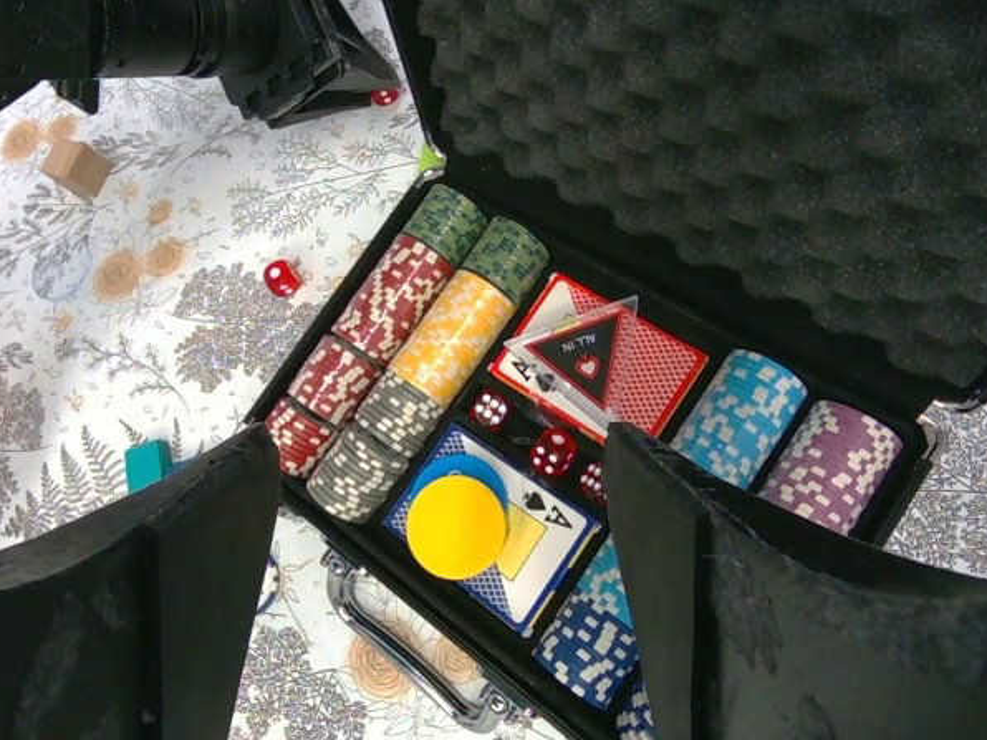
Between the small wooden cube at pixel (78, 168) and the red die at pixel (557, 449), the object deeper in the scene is the small wooden cube.
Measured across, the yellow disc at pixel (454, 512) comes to 4.8 centimeters.
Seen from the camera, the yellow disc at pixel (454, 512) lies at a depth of 35.2 centimeters.
